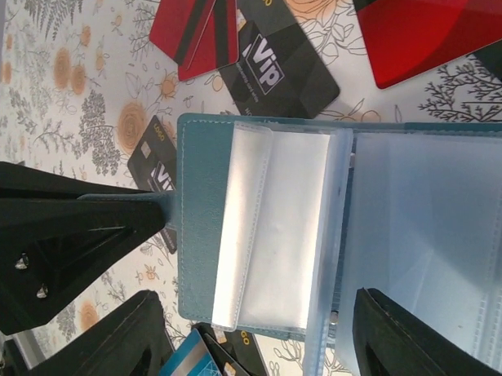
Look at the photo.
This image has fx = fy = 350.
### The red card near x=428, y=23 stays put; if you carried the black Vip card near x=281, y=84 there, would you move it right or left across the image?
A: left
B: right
B

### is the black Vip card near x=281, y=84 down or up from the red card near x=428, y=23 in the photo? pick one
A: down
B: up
A

